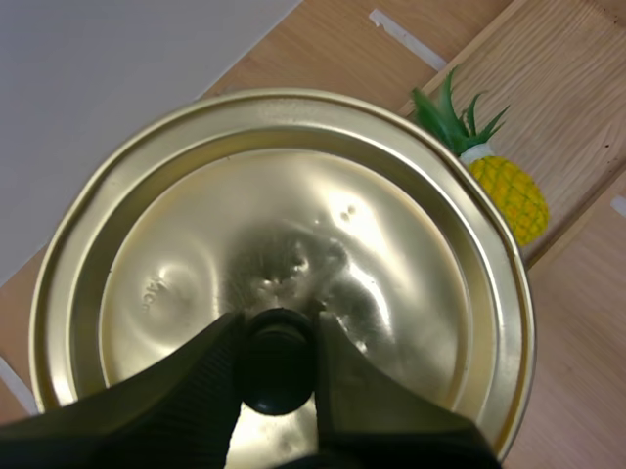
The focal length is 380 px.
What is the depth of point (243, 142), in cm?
13.3
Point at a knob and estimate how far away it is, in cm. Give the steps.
Location: (279, 357)
Edges: (275, 309), (275, 415)
Span in pixels = 415 - 309 = 106 px
Real span ≈ 3.2 cm
Distance from the camera = focal length · real span / span in pixels = 380 · 3.2 / 106 = 11.5 cm
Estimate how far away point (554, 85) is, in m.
0.308
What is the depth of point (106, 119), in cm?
35.0
